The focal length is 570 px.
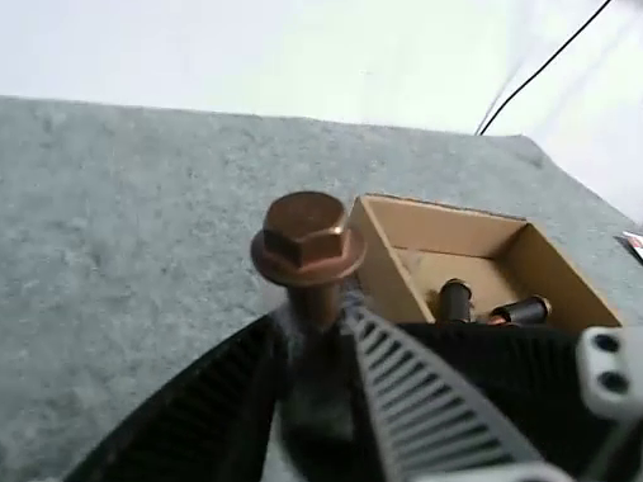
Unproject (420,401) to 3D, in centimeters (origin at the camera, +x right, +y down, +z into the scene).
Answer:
(1.6, 2.6, 9.3)

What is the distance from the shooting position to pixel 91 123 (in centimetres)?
39.7

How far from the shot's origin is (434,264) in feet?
1.311

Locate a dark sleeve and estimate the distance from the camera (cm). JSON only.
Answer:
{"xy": [317, 405], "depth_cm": 11.8}

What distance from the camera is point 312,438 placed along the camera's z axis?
0.120 m

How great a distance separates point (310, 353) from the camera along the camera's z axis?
0.117m

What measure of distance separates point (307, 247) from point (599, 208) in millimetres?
548

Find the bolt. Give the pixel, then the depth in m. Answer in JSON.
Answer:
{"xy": [307, 244], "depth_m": 0.102}

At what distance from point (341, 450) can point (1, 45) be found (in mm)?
411

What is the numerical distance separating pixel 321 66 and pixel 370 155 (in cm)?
11.6

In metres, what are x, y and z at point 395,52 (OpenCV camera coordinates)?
(0.076, -0.194, 0.588)

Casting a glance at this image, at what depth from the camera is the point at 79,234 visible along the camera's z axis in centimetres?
30.5

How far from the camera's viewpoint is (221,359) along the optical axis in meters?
0.109

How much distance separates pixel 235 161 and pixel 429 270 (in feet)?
0.526

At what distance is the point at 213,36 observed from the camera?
0.480 metres

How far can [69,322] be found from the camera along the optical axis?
25.7 cm

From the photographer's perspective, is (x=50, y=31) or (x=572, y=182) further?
(x=572, y=182)

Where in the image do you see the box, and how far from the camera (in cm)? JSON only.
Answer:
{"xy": [425, 214], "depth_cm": 39.9}

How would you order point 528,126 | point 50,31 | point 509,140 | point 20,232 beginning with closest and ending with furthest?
point 20,232 < point 50,31 < point 509,140 < point 528,126

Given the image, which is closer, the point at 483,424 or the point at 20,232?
the point at 483,424
